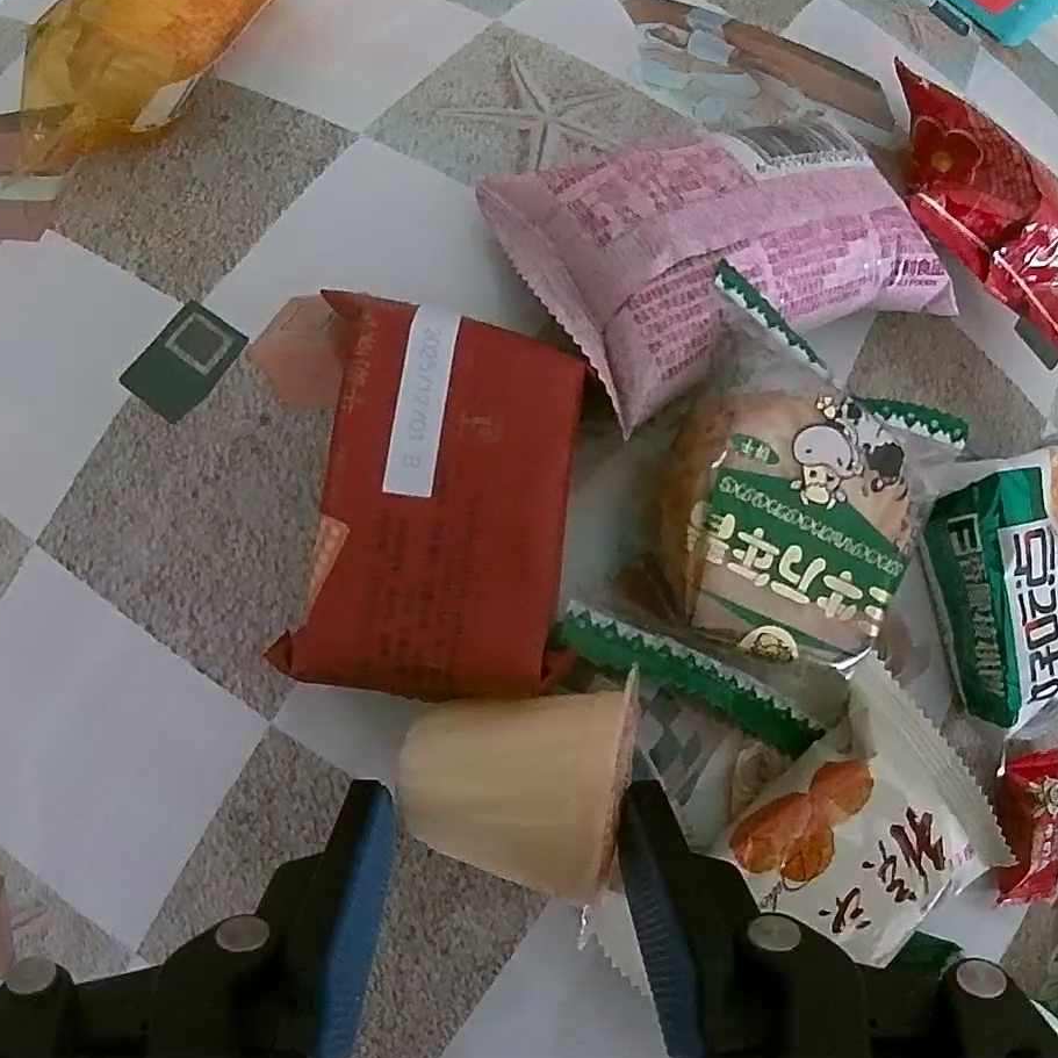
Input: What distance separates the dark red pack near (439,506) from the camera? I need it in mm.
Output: about 114 mm
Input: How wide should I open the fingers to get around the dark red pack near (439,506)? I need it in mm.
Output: about 41 mm
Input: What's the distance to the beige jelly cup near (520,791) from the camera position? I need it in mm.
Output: about 111 mm
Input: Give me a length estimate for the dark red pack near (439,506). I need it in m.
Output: about 0.065 m
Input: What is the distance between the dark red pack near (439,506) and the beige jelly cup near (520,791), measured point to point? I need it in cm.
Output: about 4.7 cm
